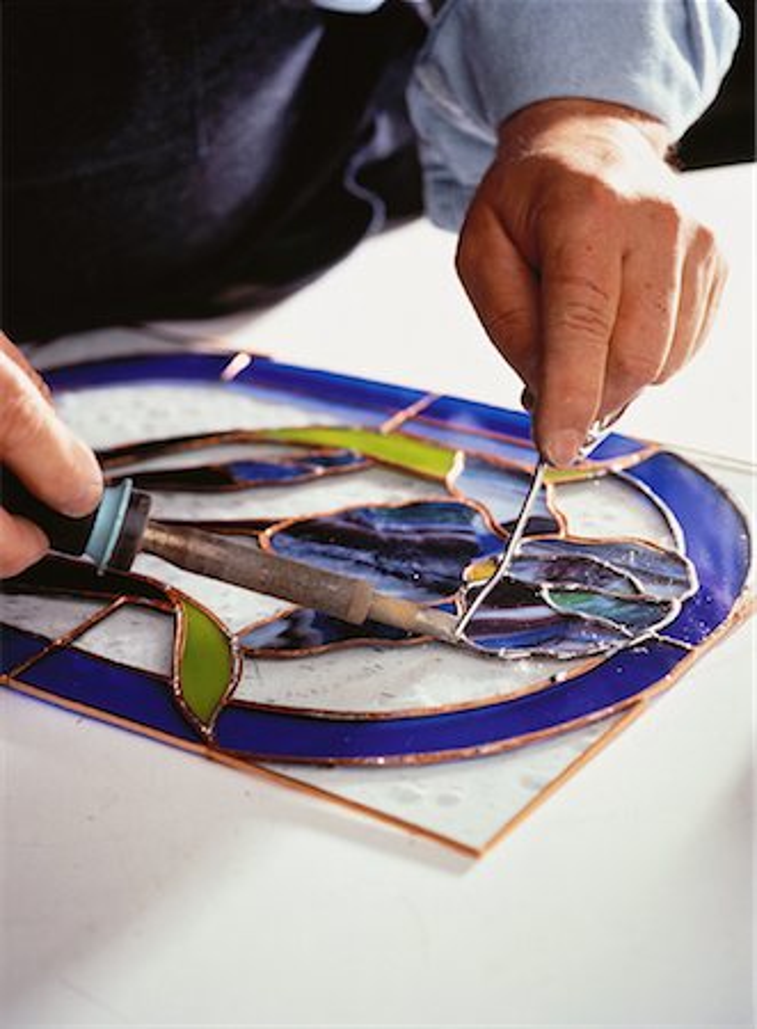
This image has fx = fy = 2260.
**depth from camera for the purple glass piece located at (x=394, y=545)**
93.8 cm

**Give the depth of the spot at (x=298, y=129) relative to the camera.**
125.0 cm

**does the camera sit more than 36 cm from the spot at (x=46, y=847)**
yep

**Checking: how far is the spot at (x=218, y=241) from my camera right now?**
123.0 cm

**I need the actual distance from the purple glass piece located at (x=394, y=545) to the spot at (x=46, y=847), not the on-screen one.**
22.6 cm

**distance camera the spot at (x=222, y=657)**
85.8 cm

